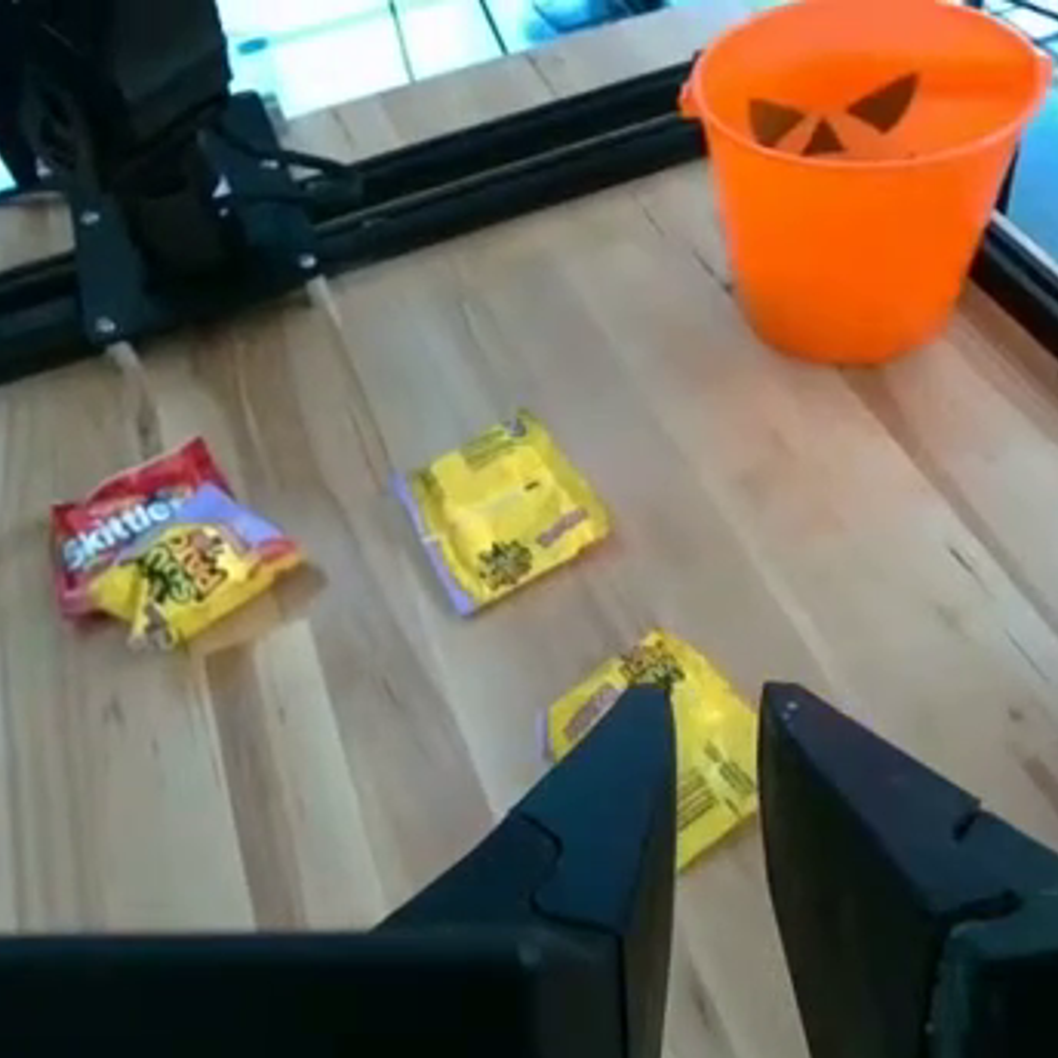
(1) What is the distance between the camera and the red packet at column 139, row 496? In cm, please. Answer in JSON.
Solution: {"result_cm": 44.6}
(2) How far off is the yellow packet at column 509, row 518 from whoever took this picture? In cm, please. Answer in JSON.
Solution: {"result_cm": 42.8}
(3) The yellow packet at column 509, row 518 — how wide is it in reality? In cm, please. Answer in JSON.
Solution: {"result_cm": 7.2}
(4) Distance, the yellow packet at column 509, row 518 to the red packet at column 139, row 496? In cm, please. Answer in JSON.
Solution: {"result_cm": 17.0}
